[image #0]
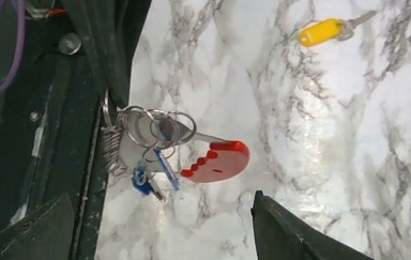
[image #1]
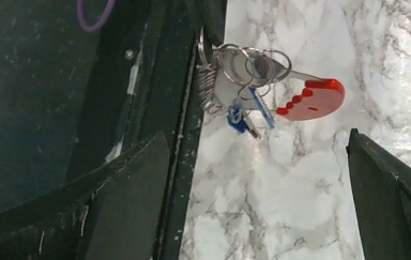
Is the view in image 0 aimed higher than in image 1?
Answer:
Yes.
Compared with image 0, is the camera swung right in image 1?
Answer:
No.
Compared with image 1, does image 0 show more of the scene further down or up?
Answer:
Up.
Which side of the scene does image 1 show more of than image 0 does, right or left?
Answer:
Left.
